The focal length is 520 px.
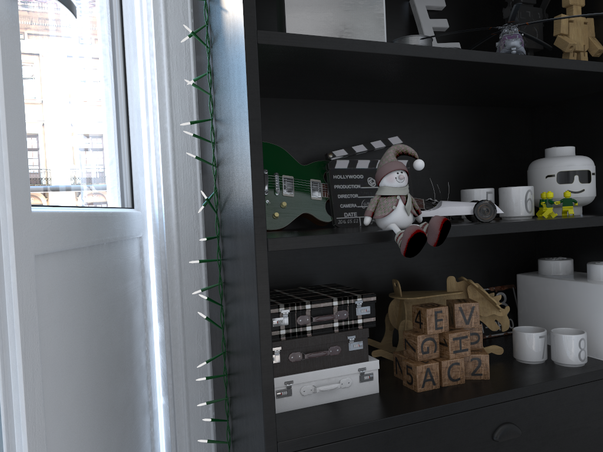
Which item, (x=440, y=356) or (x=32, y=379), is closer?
(x=32, y=379)

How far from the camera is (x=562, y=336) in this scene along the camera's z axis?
3.47ft

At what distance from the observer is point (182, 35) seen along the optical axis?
107 cm

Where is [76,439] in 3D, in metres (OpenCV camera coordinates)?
(-0.32, 0.30, 0.75)

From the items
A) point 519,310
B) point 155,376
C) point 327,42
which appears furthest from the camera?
point 519,310

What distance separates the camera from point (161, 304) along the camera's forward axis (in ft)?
3.67

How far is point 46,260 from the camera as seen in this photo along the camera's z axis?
681 millimetres

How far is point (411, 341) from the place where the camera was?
99 centimetres

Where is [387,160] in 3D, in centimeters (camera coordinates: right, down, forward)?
(14, -11, 86)

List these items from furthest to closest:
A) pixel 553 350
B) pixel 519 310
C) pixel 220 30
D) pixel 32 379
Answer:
1. pixel 519 310
2. pixel 553 350
3. pixel 220 30
4. pixel 32 379

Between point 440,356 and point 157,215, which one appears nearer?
point 440,356

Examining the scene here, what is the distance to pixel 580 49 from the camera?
3.88 feet

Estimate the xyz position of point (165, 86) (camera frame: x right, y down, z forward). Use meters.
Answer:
(-0.28, -0.29, 1.06)

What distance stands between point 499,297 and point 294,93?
2.08 ft

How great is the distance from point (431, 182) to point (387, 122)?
19 centimetres

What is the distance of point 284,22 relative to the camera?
84 centimetres

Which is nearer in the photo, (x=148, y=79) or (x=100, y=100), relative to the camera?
(x=100, y=100)

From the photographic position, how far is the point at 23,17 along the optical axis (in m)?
0.67

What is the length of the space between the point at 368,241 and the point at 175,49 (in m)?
0.58

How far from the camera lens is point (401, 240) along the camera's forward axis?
802 mm

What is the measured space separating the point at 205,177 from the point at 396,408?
0.56 m

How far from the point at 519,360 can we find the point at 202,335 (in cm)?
67

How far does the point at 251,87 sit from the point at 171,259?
1.50 feet
